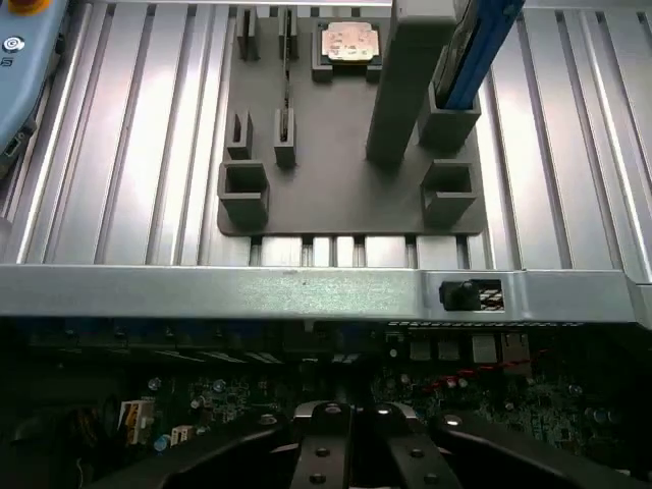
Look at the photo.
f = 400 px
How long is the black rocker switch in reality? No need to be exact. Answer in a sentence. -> The real-world length of the black rocker switch comes to approximately 13 millimeters.
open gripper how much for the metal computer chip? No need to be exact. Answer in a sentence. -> In reality, the metal computer chip is 49 millimeters wide.
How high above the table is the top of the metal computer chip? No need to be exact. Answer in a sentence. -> Measured up from the table, the highest point of the metal computer chip is at 21 millimeters.
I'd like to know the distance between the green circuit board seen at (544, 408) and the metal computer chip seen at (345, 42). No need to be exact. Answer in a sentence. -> The direct distance between the green circuit board seen at (544, 408) and the metal computer chip seen at (345, 42) works out to 325 millimeters.
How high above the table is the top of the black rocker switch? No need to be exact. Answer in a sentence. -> The top of the black rocker switch is 169 millimeters above the table.
